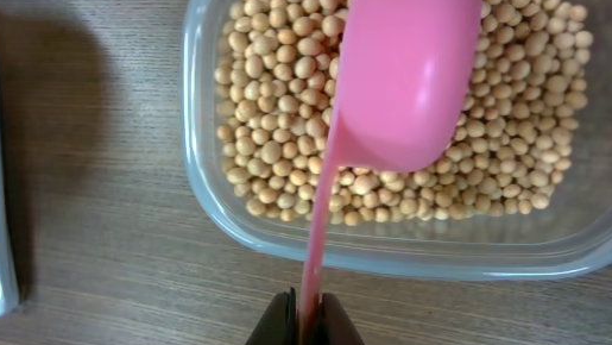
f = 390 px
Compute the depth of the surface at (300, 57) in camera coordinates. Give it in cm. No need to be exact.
14 centimeters.
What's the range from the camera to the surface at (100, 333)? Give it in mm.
Roughly 250 millimeters from the viewpoint.
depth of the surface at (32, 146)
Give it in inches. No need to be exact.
The depth is 10 inches.
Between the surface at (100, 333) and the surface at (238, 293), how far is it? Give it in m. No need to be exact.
About 0.10 meters.
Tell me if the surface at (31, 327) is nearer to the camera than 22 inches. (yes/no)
yes
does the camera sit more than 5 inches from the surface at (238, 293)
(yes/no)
yes
